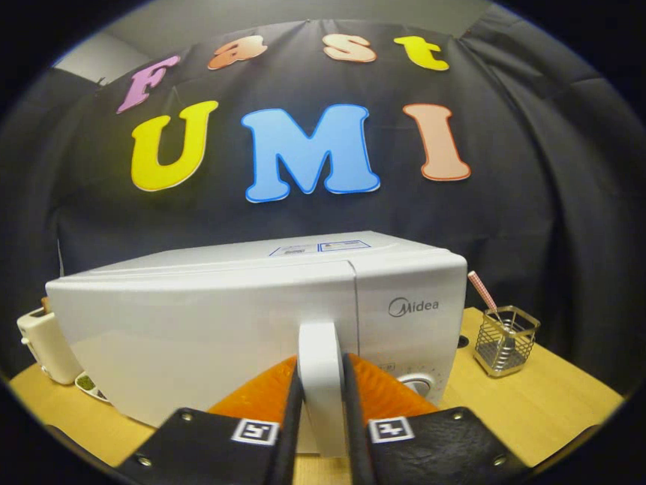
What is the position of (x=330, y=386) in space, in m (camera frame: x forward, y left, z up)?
(0.103, -0.004, -0.081)

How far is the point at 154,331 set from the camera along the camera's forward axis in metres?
0.13

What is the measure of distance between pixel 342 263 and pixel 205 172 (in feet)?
1.97

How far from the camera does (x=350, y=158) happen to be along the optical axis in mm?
585

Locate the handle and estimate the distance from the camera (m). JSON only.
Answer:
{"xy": [320, 372], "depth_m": 0.104}

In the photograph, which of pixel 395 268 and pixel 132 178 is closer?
pixel 395 268

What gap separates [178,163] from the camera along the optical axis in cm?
58.5

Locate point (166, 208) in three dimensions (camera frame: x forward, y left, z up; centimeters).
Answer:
(59.1, 44.2, 12.0)

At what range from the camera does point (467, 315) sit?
0.51 meters

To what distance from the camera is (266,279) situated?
131 mm

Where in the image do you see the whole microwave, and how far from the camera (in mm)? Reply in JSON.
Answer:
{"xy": [197, 335], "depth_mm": 130}

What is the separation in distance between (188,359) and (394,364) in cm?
13.9

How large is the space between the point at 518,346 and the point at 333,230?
490mm

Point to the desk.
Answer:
[534,410]

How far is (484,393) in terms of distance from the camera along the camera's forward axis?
22.4 centimetres

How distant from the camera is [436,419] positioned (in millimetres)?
56

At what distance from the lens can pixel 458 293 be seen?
0.13 metres

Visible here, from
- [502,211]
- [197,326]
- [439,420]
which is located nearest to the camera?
[439,420]

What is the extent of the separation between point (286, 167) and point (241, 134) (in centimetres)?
17.6

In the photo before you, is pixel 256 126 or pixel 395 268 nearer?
pixel 395 268
